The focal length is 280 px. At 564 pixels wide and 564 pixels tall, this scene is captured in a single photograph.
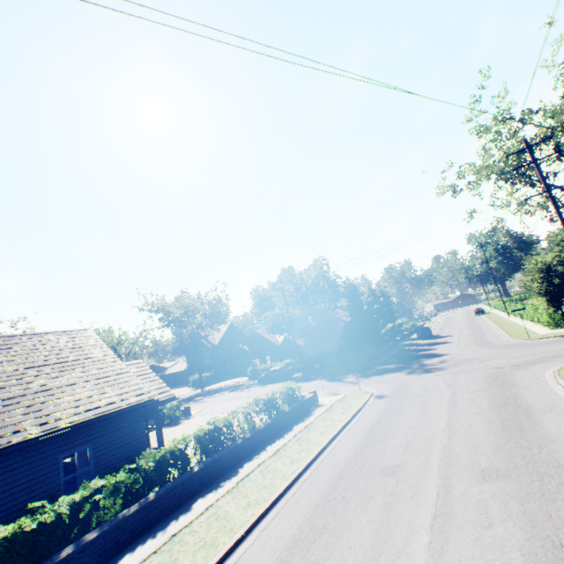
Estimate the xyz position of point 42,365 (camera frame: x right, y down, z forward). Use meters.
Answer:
(-10.43, 3.63, 12.30)

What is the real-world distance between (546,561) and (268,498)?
6.50 metres

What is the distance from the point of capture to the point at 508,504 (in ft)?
20.4

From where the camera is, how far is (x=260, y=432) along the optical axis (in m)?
13.7

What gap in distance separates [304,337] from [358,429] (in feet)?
77.8

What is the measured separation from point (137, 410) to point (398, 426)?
11.3m

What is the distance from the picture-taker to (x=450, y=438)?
9.82m

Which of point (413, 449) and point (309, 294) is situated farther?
point (309, 294)

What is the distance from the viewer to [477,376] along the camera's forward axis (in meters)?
16.3

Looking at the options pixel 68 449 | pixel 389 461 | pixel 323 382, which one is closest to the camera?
pixel 389 461

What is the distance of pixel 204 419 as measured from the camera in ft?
74.9

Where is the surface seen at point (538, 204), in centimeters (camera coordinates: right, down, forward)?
(2851, -856, 3130)

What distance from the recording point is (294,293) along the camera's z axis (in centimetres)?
4288

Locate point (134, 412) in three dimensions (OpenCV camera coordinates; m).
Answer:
(-6.35, 5.63, 12.13)

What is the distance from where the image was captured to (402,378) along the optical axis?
20.3m

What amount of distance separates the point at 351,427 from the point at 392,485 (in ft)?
17.4

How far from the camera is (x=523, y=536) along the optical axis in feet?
17.6

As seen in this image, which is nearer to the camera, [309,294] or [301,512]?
[301,512]

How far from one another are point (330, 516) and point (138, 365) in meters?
12.0

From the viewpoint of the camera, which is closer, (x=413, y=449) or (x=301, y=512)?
(x=301, y=512)

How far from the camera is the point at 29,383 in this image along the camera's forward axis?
36.5ft

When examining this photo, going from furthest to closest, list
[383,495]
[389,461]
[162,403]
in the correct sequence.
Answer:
[162,403] → [389,461] → [383,495]

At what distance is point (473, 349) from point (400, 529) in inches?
914
